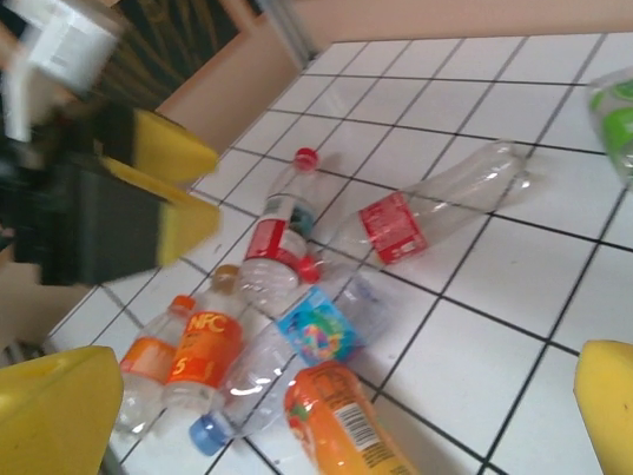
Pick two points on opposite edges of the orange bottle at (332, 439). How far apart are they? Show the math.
Actual span ≈ 5.3 cm
Edges: (309, 454), (374, 413)
Span in the image = √((374 − 309)² + (454 − 413)²) = 77 px
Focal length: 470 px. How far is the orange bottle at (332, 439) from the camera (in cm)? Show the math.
Depth = focal length × actual span ÷ span in the image = 470 × 5.3 ÷ 77 = 32.4 cm
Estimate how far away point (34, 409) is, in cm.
6.9
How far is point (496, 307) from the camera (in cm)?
39.2
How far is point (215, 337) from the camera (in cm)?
44.9
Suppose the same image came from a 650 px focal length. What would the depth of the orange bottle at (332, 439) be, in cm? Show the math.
Depth = focal length × actual span ÷ span in the image = 650 × 5.3 ÷ 77 = 44.7 cm
